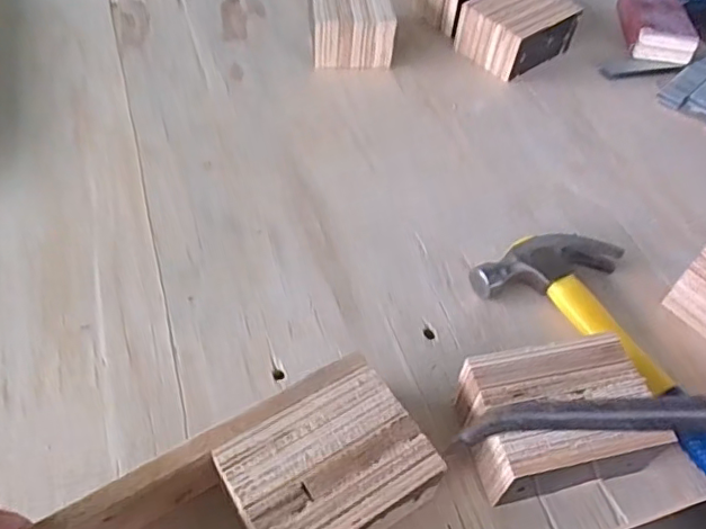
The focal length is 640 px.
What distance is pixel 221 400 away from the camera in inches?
19.19

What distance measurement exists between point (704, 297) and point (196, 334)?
1.394 feet

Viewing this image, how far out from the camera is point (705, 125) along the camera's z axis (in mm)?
739

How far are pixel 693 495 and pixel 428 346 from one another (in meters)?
0.226

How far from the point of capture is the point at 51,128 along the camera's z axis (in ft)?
2.218

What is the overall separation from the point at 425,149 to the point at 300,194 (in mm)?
149

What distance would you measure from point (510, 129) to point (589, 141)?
0.089 metres

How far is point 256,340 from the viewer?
0.522m

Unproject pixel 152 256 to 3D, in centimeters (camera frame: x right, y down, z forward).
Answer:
(-17.8, -0.7, 57.3)

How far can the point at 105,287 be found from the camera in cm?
54.7

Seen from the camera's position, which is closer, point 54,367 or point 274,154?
point 54,367

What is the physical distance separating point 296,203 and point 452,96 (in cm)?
25.2

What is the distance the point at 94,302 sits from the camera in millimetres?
537

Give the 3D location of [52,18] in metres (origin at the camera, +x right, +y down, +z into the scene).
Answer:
(-0.372, -0.304, 0.810)

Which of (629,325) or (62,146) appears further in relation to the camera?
(62,146)

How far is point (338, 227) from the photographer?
1.981 feet

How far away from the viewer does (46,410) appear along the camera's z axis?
47.4 centimetres

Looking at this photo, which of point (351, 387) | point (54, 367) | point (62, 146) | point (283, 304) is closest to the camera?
point (351, 387)

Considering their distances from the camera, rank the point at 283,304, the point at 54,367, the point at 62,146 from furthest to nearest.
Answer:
the point at 62,146
the point at 283,304
the point at 54,367

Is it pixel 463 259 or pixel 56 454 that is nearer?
pixel 56 454

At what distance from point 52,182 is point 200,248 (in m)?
0.172

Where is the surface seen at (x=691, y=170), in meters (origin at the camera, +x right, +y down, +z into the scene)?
(0.371, -0.103, 0.692)

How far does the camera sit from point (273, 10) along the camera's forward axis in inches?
33.15
